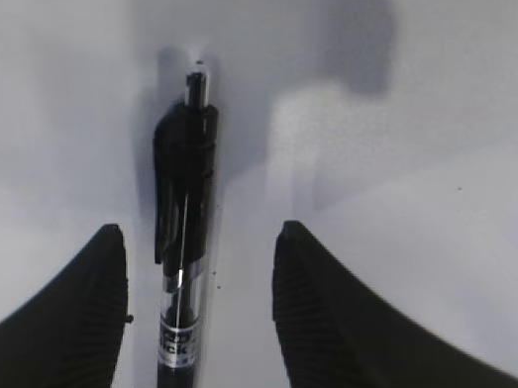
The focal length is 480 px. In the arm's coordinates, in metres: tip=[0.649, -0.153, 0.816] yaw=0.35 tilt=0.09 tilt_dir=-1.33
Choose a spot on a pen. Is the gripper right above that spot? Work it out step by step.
Pen: at (183, 215)
Going straight down, the gripper lands at: (197, 218)
Error right in the picture: about -0.004 m
Error up in the picture: about 0.001 m
Picture right, in the arm's axes = (cos(yaw), sin(yaw)) = (cos(0.35), sin(0.35)) = (0.939, 0.343)
Picture up, in the arm's axes = (-sin(yaw), cos(yaw)) = (-0.343, 0.939)
Move = error right * picture right + error up * picture up = -0.004 * (0.939, 0.343) + 0.001 * (-0.343, 0.939) = (-0.004, 0.000) m
Target = tip + move = (0.649, -0.153) + (-0.004, 0.000) = (0.645, -0.153) m
Length of the move = sqrt((-0.004)^2 + 0.000^2) = 0.004 m
Lined up (within 0.02 m)? 0.004 < 0.02, so yes
